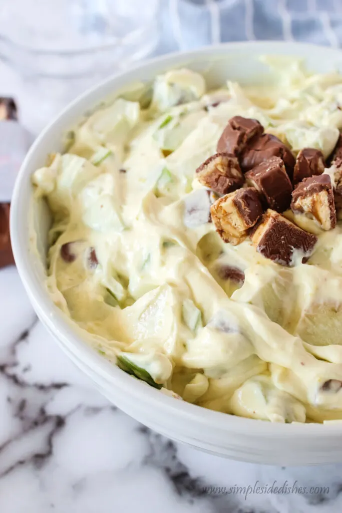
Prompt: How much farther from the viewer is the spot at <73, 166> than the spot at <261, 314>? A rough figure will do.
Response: 6 cm

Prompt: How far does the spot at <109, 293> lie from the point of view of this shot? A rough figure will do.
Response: 34 cm

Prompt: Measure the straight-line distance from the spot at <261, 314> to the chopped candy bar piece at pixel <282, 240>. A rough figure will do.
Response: 3 cm

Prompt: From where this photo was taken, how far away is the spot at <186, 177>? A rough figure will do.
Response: 37 cm

